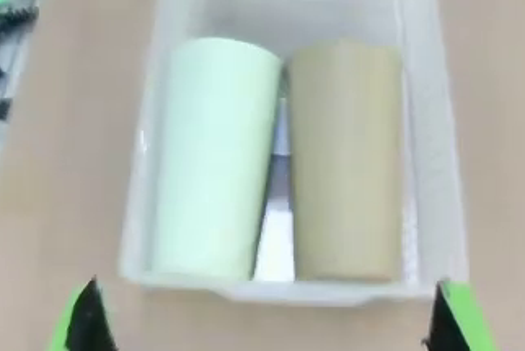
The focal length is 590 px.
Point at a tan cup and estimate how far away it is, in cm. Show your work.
Position in the image: (346, 82)
Edges: (344, 41), (348, 279)
Apparent size = √((348 − 344)² + (279 − 41)²) = 238 px
Real size ≈ 15.3 cm
Distance = focal length × real size ÷ apparent size = 590 × 15.3 ÷ 238 = 37.9 cm
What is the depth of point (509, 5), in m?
0.53
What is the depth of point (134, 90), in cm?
49.3
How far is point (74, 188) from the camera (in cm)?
45.1
